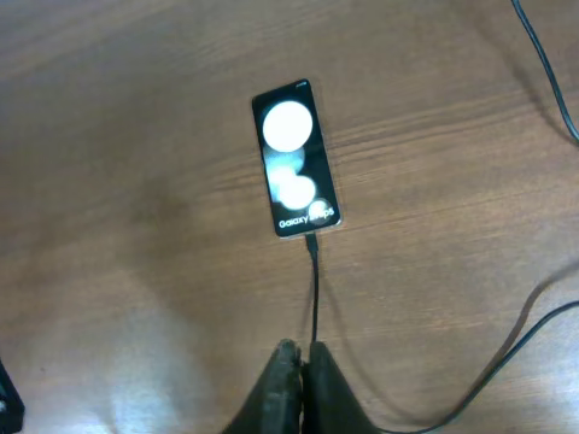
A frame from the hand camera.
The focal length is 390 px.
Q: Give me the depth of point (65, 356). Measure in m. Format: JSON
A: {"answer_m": 0.491}
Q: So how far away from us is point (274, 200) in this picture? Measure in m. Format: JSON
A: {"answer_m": 0.423}
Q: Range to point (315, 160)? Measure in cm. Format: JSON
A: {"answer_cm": 41.4}
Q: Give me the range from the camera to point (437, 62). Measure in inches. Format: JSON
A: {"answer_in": 15.3}
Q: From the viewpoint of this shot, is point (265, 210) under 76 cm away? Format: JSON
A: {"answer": true}
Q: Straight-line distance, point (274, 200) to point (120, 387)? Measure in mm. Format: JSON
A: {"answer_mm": 282}
